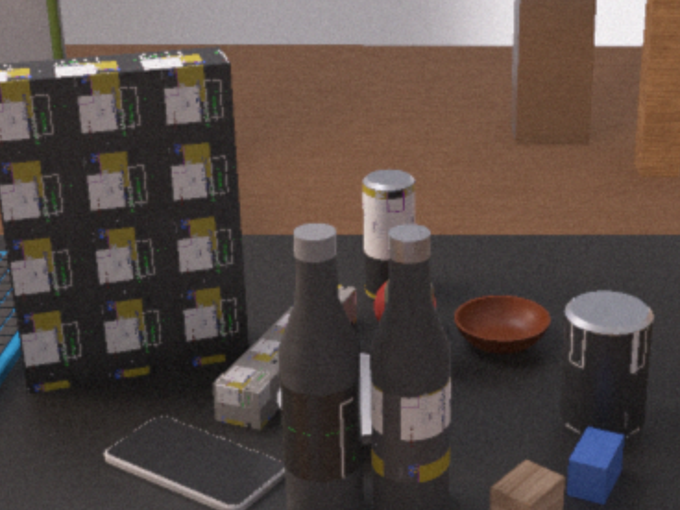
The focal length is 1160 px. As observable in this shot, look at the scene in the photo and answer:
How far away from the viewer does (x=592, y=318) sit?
3.105ft

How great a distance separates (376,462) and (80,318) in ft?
1.102

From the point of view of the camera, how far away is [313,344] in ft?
2.743

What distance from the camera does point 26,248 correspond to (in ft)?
3.386

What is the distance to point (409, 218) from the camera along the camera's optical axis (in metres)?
1.190

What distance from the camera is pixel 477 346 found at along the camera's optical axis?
1107 millimetres

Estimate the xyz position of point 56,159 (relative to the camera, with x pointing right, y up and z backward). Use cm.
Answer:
(-24.0, 8.1, -100.7)

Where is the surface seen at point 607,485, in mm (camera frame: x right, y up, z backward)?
(209, -180, -897)

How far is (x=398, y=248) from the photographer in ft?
2.658

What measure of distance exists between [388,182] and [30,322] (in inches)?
14.48

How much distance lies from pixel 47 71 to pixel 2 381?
299 mm

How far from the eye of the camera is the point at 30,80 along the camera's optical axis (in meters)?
0.975

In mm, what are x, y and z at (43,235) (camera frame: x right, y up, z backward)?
(-255, 18, -1031)

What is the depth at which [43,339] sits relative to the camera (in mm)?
1070

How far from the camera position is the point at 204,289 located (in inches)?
42.98
